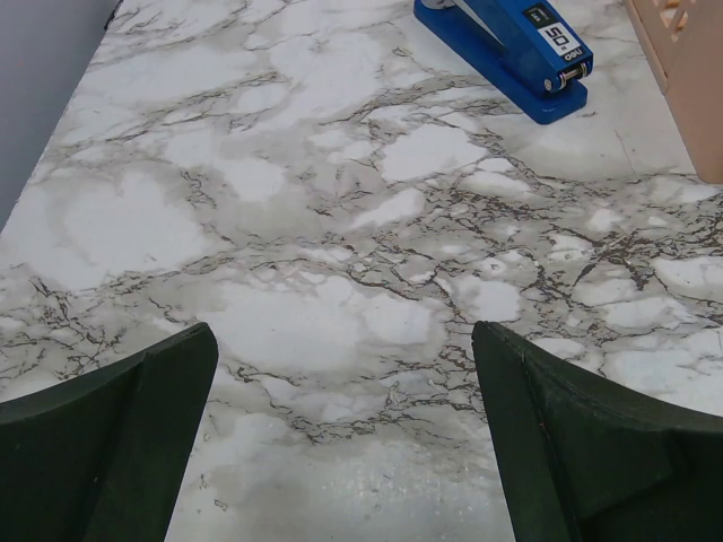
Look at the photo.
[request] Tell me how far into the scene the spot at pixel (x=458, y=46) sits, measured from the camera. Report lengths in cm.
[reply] Measured from the camera, the spot at pixel (x=458, y=46) is 28.2 cm away.
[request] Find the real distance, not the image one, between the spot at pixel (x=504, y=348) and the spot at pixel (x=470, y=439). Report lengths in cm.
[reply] Taking depth into account, the spot at pixel (x=504, y=348) and the spot at pixel (x=470, y=439) are 7.0 cm apart.
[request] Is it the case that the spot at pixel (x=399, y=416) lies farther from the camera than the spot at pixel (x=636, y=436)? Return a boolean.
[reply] true
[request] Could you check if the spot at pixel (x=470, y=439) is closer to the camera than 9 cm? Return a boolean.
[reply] false
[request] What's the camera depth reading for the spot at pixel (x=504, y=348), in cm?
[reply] By my estimate, the spot at pixel (x=504, y=348) is 12.0 cm from the camera.
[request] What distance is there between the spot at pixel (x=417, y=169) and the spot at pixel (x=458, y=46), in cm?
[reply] The distance separating the spot at pixel (x=417, y=169) and the spot at pixel (x=458, y=46) is roughly 10.1 cm.
